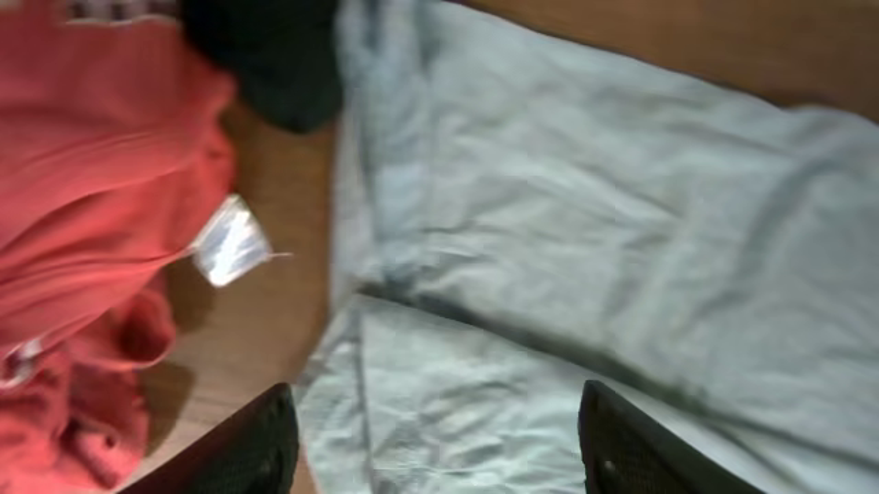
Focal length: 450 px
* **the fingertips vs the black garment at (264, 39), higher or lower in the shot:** lower
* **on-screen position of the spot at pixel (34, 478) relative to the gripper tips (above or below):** below
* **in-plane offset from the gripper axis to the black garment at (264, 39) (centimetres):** left by 7.6, up by 6.9
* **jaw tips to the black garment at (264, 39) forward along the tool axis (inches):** 5.6
